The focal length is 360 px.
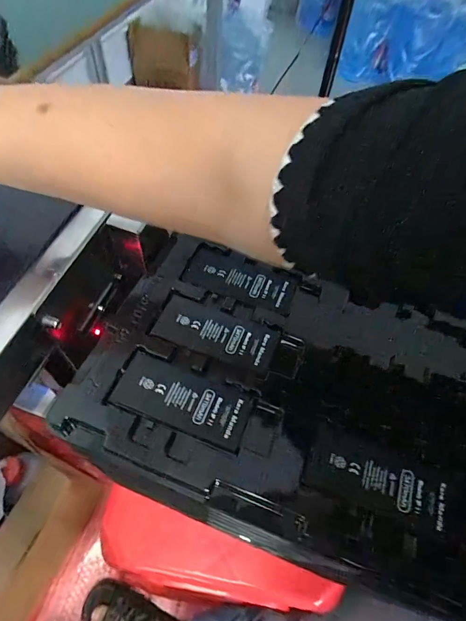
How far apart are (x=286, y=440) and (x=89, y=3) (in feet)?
5.137

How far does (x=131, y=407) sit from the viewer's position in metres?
0.262

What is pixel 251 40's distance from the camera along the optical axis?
1361 millimetres

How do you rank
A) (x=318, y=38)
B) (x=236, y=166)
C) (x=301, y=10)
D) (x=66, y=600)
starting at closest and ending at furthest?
(x=236, y=166) < (x=66, y=600) < (x=318, y=38) < (x=301, y=10)

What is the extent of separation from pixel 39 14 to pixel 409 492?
5.863 ft

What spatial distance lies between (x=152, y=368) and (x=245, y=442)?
9.0 cm

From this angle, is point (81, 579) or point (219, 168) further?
point (81, 579)

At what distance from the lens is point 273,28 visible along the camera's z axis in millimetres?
1362

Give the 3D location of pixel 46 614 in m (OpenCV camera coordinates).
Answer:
(-0.371, 0.607, 0.714)

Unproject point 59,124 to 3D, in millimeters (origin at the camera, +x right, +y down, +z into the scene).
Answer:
(-92, -98, 194)

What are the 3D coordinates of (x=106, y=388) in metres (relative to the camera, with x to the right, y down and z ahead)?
(-0.093, 0.058, 0.268)

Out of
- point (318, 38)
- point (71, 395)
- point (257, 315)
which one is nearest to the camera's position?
point (71, 395)

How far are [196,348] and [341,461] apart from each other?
135 mm

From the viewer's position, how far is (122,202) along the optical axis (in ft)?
0.727

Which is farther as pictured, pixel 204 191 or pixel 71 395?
pixel 71 395

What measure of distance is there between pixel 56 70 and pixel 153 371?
163.2 cm

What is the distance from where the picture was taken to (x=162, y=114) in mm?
183

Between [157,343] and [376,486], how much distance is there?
7.46 inches

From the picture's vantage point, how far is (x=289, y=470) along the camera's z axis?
0.829ft

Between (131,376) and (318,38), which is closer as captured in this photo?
(131,376)

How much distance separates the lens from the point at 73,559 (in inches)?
30.59

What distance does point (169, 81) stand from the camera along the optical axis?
73.27 inches

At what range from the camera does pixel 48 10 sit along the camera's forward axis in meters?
1.280
